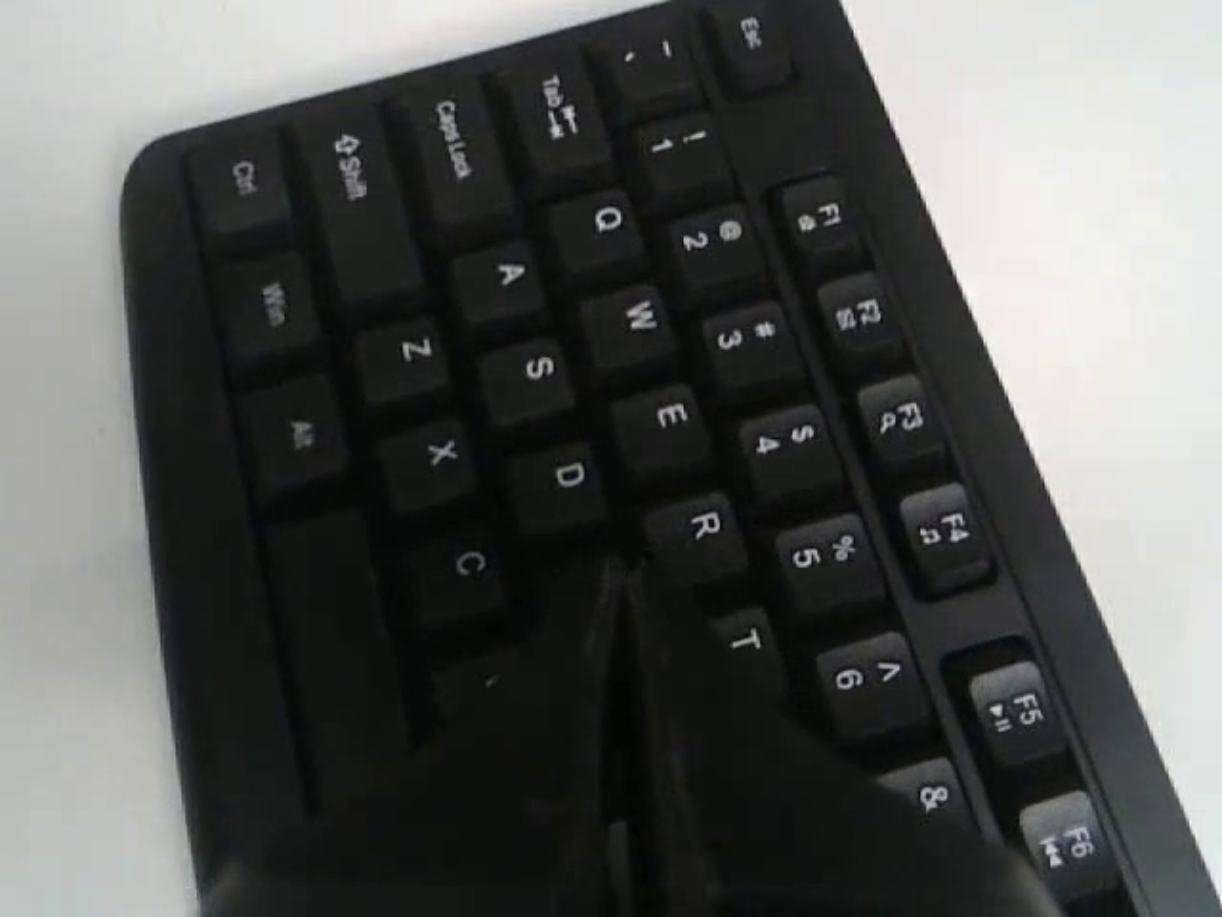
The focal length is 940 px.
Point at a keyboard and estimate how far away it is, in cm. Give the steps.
Pixel: (482, 319)
Edges: (151, 555), (1025, 448)
Apparent span = √((1025 − 151)² + (555 − 448)²) = 881 px
Real span ≈ 14.4 cm
Distance = focal length × real span ÷ apparent span = 940 × 14.4 ÷ 881 = 15.4 cm
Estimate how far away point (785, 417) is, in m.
0.153
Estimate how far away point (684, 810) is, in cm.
6.2
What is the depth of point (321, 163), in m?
0.167
